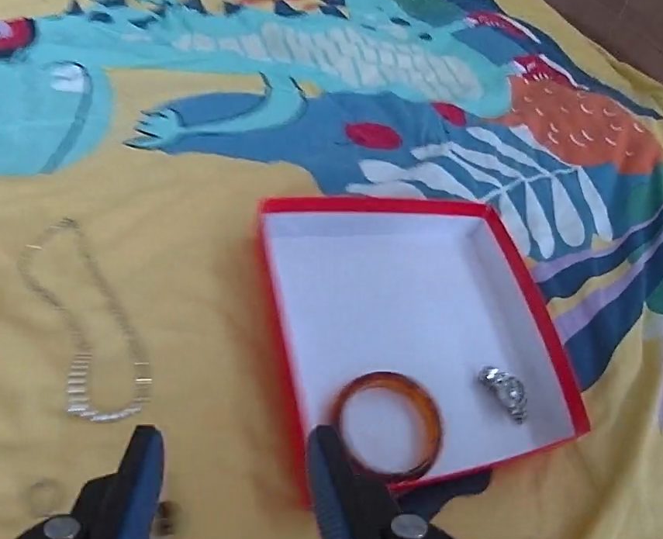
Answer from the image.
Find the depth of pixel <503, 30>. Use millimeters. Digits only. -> 756
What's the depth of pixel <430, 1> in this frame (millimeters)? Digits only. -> 865
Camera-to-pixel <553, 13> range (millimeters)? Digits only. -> 817
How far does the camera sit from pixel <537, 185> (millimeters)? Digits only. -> 512
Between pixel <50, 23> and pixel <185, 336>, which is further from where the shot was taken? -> pixel <50, 23>
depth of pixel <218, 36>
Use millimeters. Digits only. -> 613
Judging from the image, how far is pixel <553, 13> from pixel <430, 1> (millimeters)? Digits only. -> 264
